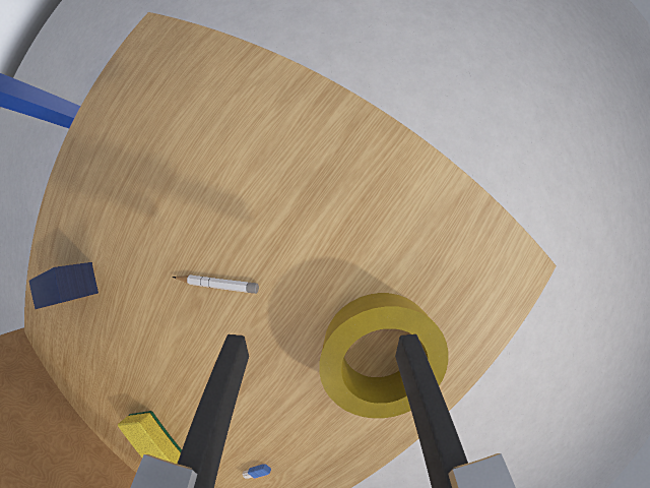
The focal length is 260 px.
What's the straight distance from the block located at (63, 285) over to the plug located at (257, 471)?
About 0.361 metres.
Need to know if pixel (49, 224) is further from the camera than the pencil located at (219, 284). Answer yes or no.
Yes.
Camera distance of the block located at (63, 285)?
About 0.220 metres.
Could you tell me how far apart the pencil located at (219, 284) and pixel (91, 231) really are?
About 0.242 metres.
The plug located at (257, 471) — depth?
About 0.261 metres.
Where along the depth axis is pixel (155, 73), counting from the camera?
About 0.260 metres.
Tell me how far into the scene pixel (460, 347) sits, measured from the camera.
About 0.244 metres.
